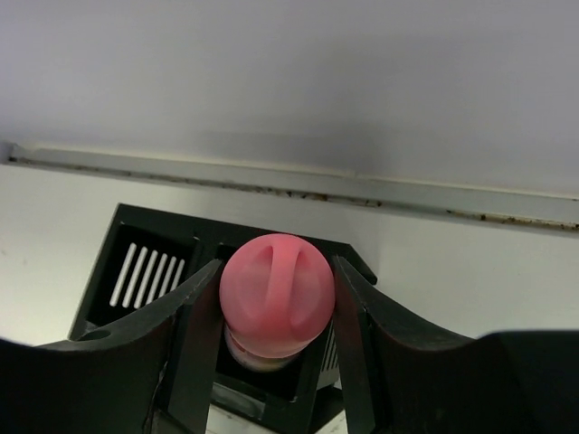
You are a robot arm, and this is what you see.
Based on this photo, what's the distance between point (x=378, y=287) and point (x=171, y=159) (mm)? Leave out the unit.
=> 312
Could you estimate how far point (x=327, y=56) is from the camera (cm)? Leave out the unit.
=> 21.8
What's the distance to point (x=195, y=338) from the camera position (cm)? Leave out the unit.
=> 9.6
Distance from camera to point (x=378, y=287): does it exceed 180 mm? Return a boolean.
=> true
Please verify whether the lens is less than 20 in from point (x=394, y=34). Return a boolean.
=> true
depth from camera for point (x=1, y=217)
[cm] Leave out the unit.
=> 54.6
